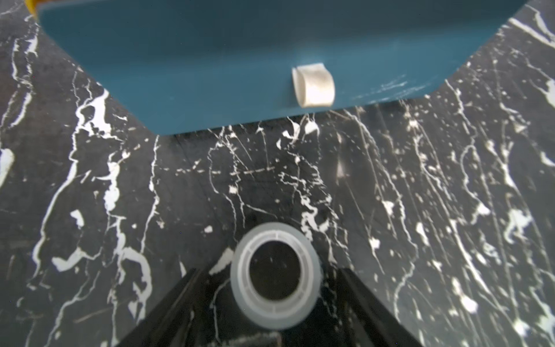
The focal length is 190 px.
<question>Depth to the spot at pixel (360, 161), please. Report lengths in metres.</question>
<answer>Roughly 0.116 metres</answer>
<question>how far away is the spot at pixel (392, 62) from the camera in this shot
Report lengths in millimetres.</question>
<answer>Roughly 95 millimetres</answer>
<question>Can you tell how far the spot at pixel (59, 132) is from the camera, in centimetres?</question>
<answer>Roughly 12.3 centimetres</answer>
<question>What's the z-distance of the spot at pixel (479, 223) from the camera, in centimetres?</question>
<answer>Roughly 10.4 centimetres</answer>
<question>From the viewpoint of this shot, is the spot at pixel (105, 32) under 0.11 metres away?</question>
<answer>Yes</answer>
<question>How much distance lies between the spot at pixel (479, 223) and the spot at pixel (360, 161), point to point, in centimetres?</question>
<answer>Roughly 6.8 centimetres</answer>
